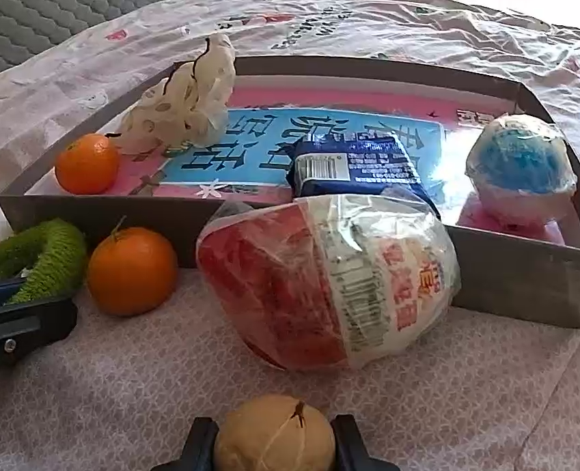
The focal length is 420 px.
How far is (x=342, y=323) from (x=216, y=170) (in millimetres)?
158

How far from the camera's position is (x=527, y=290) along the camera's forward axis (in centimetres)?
14.1

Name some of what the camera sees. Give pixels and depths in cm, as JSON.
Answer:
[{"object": "small tan fruit", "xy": [274, 454], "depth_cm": 9.0}]

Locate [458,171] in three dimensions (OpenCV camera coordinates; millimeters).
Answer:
(96, -40, 227)

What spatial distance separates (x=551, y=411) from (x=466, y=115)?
0.794 feet

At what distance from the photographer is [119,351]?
143 mm

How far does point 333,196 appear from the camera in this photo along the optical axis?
4.82 inches

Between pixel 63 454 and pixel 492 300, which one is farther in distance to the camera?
pixel 492 300

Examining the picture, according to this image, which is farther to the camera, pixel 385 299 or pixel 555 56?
pixel 555 56

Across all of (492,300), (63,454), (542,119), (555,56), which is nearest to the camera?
(63,454)

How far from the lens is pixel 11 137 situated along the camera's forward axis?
1.073 feet

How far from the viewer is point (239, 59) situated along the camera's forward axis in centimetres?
35.1

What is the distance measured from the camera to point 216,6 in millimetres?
687

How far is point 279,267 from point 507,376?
0.287ft

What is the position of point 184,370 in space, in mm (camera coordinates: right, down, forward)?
(-36, 46, 135)

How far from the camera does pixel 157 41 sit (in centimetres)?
51.1

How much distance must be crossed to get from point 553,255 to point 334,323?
8.8cm

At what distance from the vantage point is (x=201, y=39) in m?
0.503
